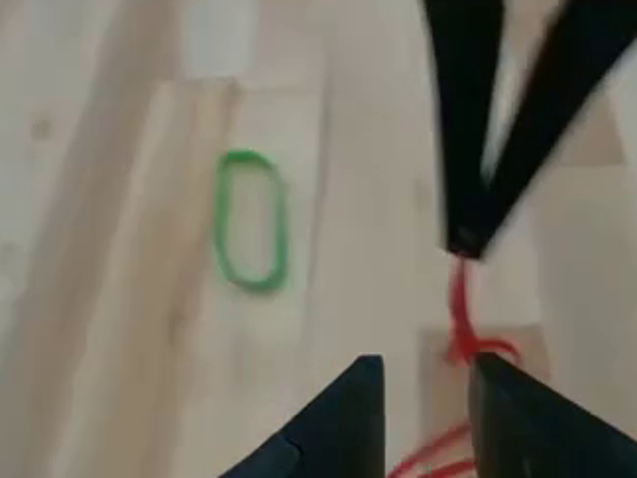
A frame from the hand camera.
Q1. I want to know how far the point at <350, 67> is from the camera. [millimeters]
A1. Somewhere near 327 mm.

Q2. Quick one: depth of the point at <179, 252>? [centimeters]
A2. Estimated at 27.9 cm.

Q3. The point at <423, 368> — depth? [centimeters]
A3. It's about 22.8 cm away.

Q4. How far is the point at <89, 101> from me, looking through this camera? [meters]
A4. I'd say 0.348 m.

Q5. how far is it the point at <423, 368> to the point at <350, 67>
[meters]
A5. approx 0.168 m

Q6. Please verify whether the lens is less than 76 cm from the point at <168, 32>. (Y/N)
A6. Y.

